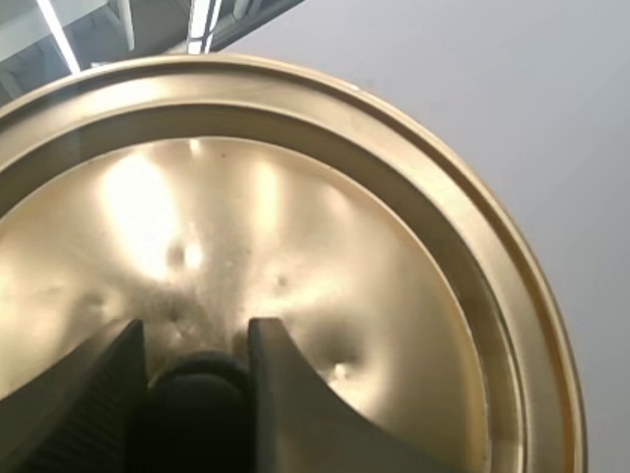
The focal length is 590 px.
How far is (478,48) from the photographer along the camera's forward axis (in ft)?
1.343

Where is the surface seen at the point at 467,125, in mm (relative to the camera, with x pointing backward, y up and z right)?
(-402, 75, 102)

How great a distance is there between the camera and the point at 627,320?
0.390 metres

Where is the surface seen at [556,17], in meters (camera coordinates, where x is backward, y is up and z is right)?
(-0.419, 0.155, 0.170)

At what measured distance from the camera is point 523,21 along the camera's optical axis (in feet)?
1.367

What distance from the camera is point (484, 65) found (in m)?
0.409

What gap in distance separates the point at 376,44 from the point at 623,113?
0.588 ft

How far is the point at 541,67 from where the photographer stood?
0.413 metres

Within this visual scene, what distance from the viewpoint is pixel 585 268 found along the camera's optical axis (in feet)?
1.282

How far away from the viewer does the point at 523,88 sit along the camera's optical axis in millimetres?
410

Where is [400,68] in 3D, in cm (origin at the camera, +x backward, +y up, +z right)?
(-40.0, 11.5, 5.7)

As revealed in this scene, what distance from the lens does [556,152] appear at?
41.5 cm

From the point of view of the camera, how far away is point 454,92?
15.89 inches
